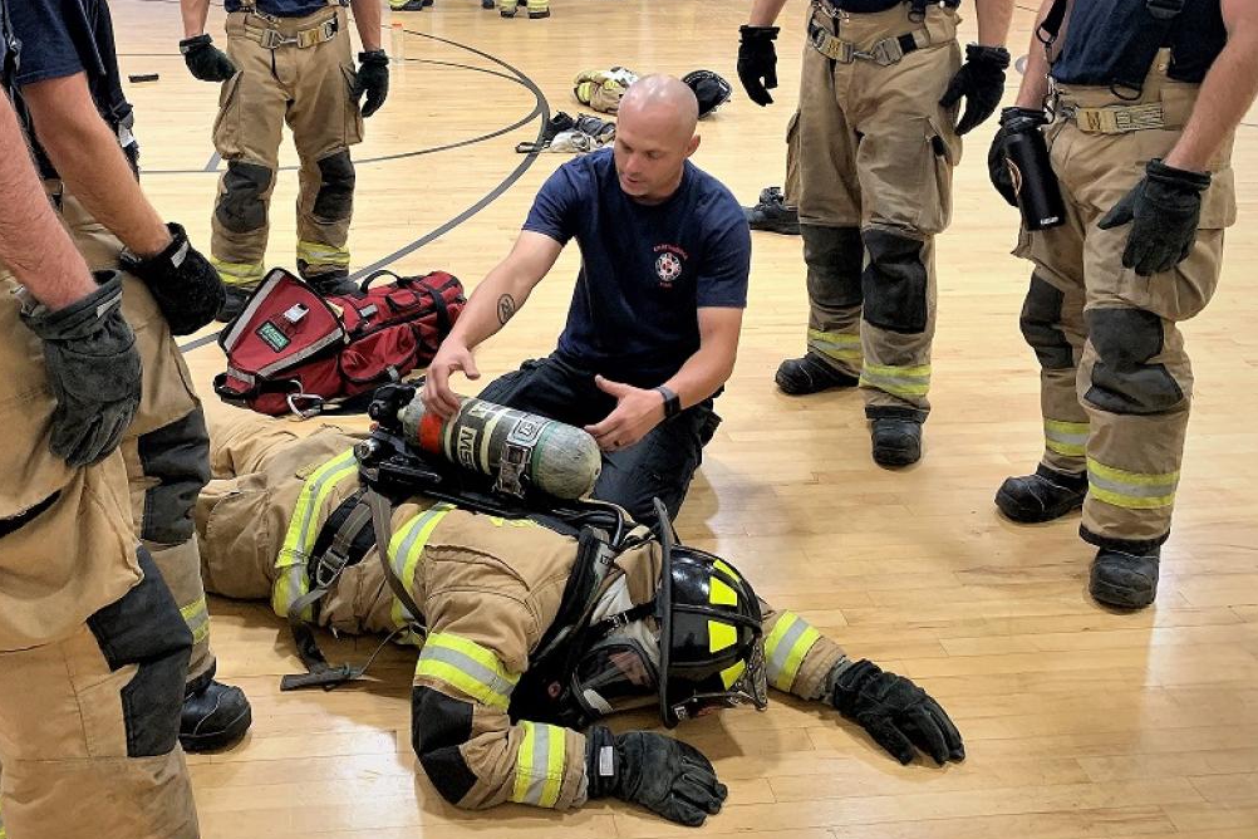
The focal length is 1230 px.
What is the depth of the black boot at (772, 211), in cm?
620.7
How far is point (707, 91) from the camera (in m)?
5.824
